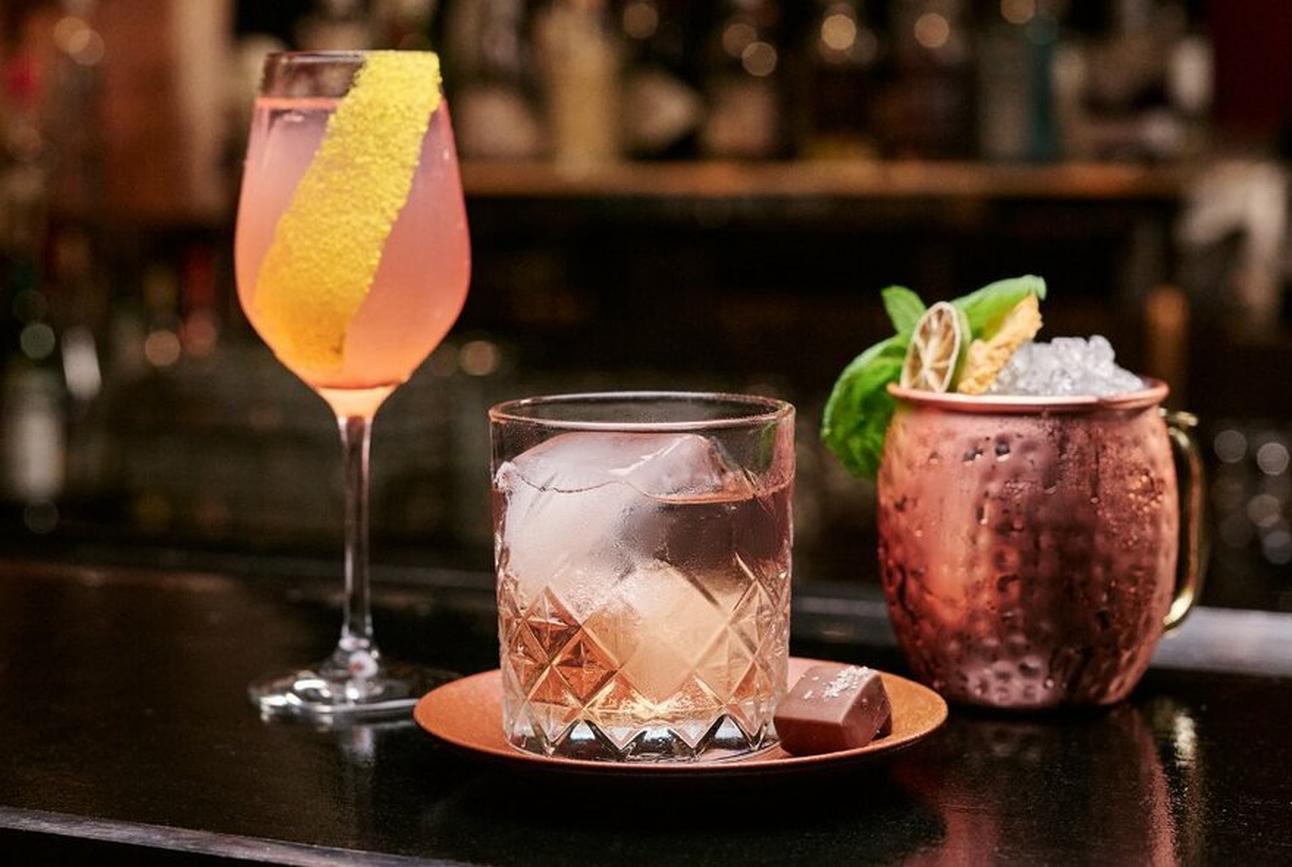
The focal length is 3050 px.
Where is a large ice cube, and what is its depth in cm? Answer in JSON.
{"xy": [598, 506], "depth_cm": 78.3}
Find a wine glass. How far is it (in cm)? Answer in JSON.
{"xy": [353, 293], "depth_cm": 90.4}
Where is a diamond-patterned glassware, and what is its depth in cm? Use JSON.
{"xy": [643, 573], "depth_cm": 78.1}
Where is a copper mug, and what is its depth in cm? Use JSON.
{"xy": [1037, 542], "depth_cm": 85.0}
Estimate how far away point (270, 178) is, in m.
0.91
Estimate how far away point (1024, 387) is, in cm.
86.8
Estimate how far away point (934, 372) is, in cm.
87.4
